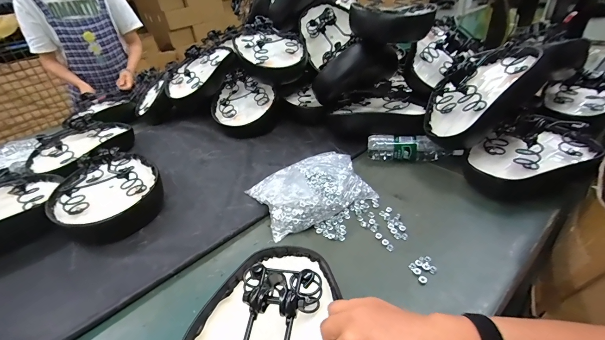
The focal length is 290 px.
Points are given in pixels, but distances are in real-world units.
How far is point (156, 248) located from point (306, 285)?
366 mm

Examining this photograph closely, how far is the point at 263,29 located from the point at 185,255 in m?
0.71

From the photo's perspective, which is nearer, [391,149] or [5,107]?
[391,149]

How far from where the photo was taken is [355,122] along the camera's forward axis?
2.487 feet

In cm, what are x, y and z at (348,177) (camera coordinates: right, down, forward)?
(10.1, 1.6, 63.1)

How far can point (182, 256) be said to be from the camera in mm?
555

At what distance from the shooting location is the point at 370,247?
53.9 cm

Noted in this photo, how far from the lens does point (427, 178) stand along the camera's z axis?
2.237ft

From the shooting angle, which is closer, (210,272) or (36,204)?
(210,272)

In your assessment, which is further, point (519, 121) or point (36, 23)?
point (36, 23)

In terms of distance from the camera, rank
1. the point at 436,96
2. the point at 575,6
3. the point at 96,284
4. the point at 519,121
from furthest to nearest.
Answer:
the point at 575,6, the point at 436,96, the point at 519,121, the point at 96,284

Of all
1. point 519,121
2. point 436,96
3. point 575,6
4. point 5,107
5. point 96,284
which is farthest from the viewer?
point 5,107

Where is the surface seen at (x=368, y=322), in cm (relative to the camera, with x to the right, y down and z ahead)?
(6.7, 15.5, 29.3)

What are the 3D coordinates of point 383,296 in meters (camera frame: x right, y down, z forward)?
(0.131, 0.206, 0.468)

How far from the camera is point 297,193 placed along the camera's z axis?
0.60 m

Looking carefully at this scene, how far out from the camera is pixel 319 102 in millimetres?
855

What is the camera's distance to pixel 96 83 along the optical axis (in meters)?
1.27

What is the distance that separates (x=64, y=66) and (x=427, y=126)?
144.4cm

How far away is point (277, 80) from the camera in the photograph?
0.97 metres

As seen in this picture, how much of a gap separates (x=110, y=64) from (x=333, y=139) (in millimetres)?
1104

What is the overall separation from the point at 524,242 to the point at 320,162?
1.369 feet

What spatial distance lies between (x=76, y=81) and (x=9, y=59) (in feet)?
2.74

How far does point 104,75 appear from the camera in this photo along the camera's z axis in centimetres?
127.0
